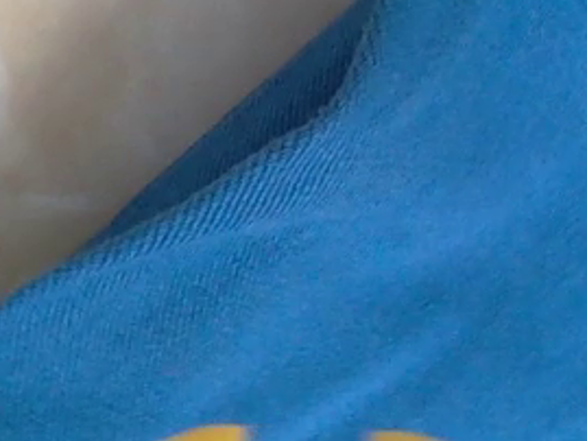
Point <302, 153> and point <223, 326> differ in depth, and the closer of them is point <302, 153>.
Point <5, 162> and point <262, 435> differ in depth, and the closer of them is point <5, 162>.
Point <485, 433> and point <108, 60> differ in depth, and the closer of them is point <108, 60>.
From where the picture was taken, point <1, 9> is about 0.154 m away.
